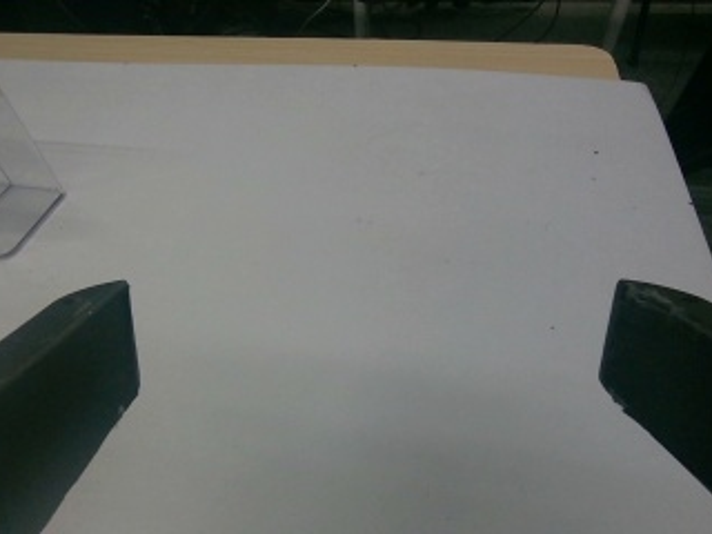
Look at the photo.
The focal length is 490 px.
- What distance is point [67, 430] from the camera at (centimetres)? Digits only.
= 6.4
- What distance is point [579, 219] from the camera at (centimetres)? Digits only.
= 25.1
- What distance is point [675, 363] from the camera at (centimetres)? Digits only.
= 8.3
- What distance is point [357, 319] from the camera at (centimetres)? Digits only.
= 21.6
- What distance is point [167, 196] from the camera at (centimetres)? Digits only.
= 27.8
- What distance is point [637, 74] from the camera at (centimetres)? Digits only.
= 149.6
